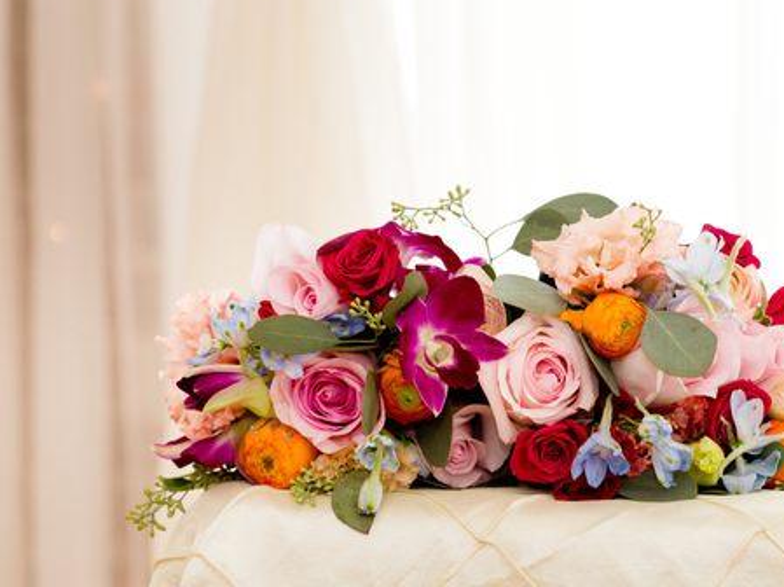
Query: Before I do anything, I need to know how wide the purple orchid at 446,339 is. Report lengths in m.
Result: 0.066 metres
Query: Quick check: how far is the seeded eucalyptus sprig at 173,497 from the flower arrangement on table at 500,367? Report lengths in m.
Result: 0.219 metres
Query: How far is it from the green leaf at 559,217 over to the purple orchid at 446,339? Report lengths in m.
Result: 0.128 metres
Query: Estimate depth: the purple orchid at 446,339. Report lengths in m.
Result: 0.990 metres
